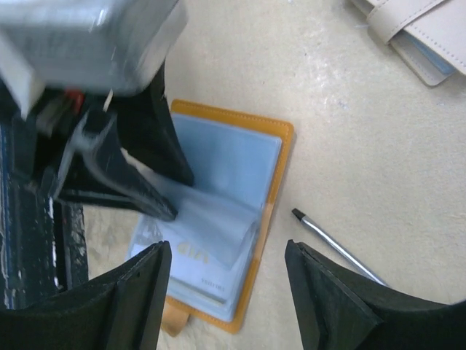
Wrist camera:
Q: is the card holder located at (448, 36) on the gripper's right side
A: Yes
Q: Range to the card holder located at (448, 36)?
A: Roughly 17.7 centimetres
